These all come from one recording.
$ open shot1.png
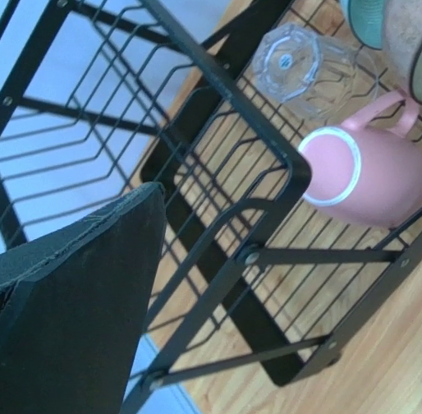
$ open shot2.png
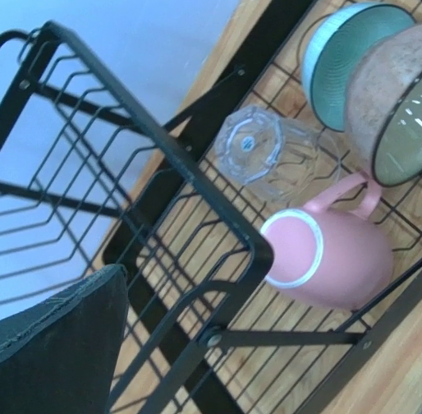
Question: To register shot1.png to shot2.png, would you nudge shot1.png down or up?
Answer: down

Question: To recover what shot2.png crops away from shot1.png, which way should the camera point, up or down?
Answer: down

